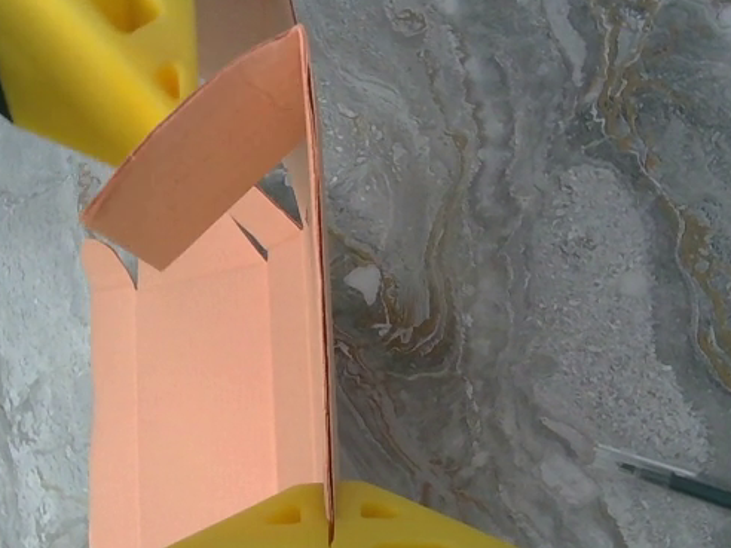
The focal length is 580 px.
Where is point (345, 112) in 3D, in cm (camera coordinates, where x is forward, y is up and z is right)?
(34.4, 9.5, -1.2)

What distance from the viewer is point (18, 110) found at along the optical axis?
0.412ft

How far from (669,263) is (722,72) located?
0.325 feet

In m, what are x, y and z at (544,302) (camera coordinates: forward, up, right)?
(0.281, -0.014, 0.084)

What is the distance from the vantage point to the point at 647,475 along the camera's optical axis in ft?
0.804

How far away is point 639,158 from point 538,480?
0.524ft

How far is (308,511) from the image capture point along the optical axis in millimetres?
80

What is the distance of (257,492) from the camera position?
0.854 ft

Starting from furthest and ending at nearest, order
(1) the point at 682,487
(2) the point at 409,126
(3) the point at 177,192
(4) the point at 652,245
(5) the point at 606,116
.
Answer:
1. (2) the point at 409,126
2. (5) the point at 606,116
3. (4) the point at 652,245
4. (1) the point at 682,487
5. (3) the point at 177,192

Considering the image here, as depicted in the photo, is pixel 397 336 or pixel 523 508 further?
pixel 397 336

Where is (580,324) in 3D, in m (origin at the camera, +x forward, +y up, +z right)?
(0.273, -0.023, 0.098)

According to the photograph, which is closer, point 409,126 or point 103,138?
point 103,138

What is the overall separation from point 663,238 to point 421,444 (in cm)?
14.7

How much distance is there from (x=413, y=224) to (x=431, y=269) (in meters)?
0.027

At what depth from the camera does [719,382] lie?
9.90 inches

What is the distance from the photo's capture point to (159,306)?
310mm

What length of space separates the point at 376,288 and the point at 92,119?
20.8 centimetres

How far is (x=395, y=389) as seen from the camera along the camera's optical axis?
28.8 cm

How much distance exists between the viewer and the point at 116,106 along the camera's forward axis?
0.102 m

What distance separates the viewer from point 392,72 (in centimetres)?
34.2

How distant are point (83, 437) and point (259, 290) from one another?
15.1 centimetres

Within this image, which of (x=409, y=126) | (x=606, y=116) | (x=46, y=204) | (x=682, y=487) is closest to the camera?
(x=682, y=487)

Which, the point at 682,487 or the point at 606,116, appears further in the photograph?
the point at 606,116
